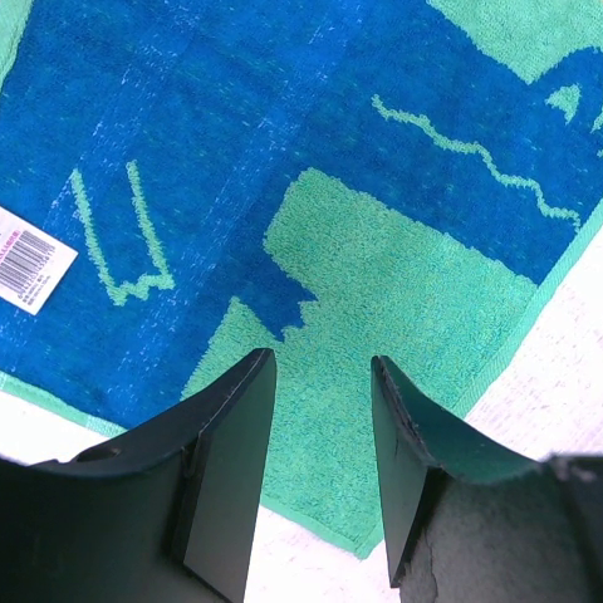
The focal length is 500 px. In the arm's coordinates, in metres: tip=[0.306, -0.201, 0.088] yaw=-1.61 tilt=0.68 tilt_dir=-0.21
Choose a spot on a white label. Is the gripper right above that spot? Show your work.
White label: at (15, 260)
Where the gripper would land: (305, 309)
Gap right in the picture ≈ -0.118 m
Gap up in the picture ≈ 0.024 m
Picture right, in the arm's axes = (cos(yaw), sin(yaw)) = (cos(-1.61), sin(-1.61)) = (-0.039, -0.999)
Picture up, in the arm's axes = (-sin(yaw), cos(yaw)) = (0.999, -0.039)
Move = gap right × picture right + gap up × picture up = -0.118 × (-0.039, -0.999) + 0.024 × (0.999, -0.039) = (0.029, 0.117) m
Target = tip + move = (0.306, -0.201) + (0.029, 0.117) = (0.335, -0.084) m
Length of the move = √(0.029² + 0.117²) = 0.121 m
Lined up (within 0.02 m)? 0.121 ≥ 0.02, so no
